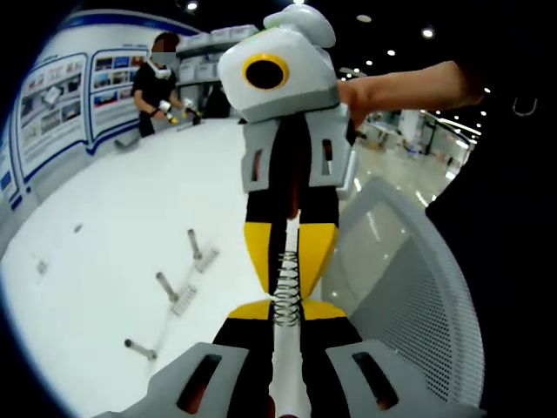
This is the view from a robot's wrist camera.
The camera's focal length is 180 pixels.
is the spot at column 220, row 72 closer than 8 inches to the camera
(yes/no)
Yes.
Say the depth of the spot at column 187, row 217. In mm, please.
365 millimetres.
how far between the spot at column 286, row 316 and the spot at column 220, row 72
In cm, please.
16.0 centimetres.
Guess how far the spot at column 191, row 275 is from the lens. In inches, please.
10.0 inches.
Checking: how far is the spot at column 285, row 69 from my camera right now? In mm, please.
81 millimetres.
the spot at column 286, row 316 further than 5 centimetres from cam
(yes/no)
Yes.
